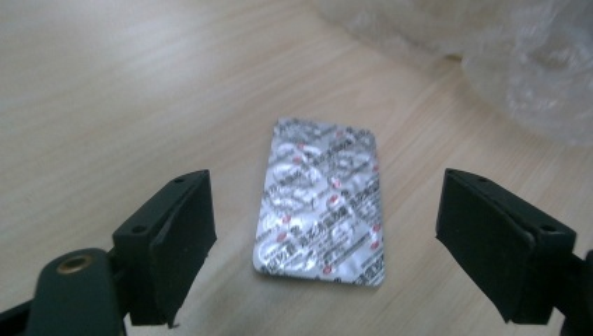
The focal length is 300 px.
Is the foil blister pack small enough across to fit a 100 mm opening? Yes
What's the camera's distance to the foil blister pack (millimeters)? About 146 mm.
